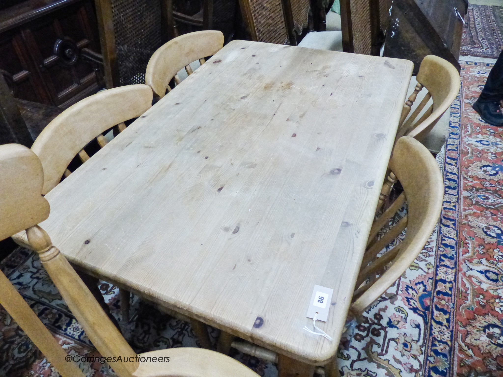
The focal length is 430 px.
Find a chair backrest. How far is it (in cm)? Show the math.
Pixel: (414, 222)
Opposite edges: (357, 316), (428, 151)
Span in the image = √((428 − 357)² + (316 − 151)²) = 180 px
True span ≈ 41.0 cm
Depth = focal length × true span ÷ span in the image = 430 × 41.0 ÷ 180 = 97.9 cm
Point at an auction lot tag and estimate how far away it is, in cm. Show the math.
Pixel: (320, 303)
Opposite edges: (316, 320), (324, 286)
Span in the image = √((324 − 316)² + (320 − 286)²) = 35 px
True span ≈ 6.5 cm
Depth = focal length × true span ÷ span in the image = 430 × 6.5 ÷ 35 = 79.9 cm
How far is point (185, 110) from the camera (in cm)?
132.2
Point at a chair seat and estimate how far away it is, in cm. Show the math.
Pixel: (323, 40)
Opposite edges: (300, 40), (342, 40)
Span in the image = 342 − 300 = 42 px
True span ≈ 24.1 cm
Depth = focal length × true span ÷ span in the image = 430 × 24.1 ÷ 42 = 246.7 cm
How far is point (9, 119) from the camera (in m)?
1.444
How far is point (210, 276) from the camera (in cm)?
86.8
